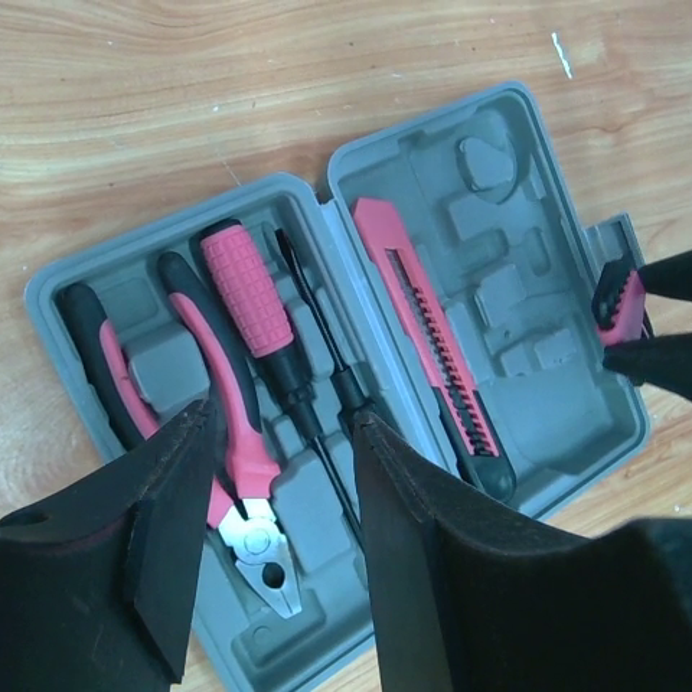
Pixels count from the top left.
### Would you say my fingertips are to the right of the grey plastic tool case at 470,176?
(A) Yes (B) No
(B)

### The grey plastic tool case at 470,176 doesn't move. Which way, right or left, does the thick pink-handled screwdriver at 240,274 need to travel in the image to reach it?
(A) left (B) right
(B)

